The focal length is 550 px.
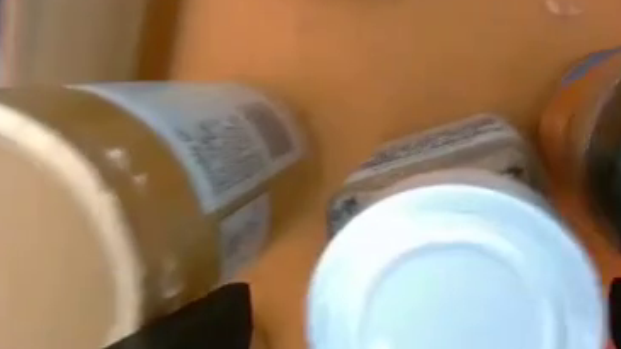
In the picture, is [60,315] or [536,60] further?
[536,60]

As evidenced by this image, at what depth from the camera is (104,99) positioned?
0.10 metres

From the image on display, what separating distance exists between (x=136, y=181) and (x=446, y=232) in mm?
49

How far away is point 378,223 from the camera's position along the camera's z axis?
7.7 centimetres

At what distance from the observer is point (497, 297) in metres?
0.07

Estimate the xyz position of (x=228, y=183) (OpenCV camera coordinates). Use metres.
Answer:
(-0.016, 0.002, 0.114)

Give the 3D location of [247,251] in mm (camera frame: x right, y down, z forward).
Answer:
(-14, 17, 124)

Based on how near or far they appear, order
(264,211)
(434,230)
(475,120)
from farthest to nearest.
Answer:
(475,120) > (264,211) > (434,230)

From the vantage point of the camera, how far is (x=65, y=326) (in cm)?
8.7

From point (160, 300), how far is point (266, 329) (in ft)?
0.40

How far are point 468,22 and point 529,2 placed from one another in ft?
0.06

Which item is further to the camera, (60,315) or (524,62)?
(524,62)

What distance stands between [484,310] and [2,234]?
7.1cm

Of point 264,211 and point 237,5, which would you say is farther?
point 237,5

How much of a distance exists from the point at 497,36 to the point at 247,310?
11.3cm

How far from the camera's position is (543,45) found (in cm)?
16.1

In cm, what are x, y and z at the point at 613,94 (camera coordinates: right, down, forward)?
(5.0, -1.3, 8.6)

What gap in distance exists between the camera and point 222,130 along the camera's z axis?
0.408 feet

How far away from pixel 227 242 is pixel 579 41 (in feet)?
0.39

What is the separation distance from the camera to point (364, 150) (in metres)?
0.18

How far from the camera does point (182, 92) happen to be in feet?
0.44

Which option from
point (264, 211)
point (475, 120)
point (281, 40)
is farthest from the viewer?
point (281, 40)

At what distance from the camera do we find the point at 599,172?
81 millimetres
